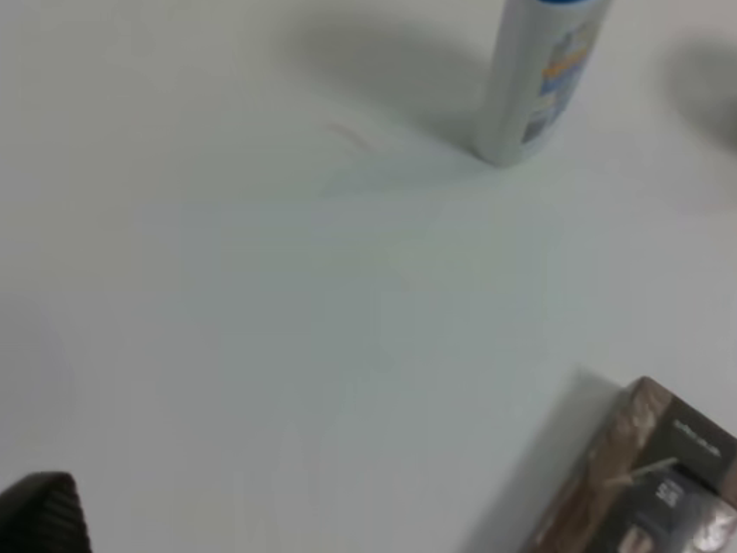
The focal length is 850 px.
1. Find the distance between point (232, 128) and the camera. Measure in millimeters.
Looks like 488 mm.
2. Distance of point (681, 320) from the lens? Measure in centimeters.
Roughly 45.8 cm.
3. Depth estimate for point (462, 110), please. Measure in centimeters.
49.8 cm.
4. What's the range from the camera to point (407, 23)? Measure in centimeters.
Depth: 51.7 cm.
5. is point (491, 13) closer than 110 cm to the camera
Yes
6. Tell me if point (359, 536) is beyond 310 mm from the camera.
Yes
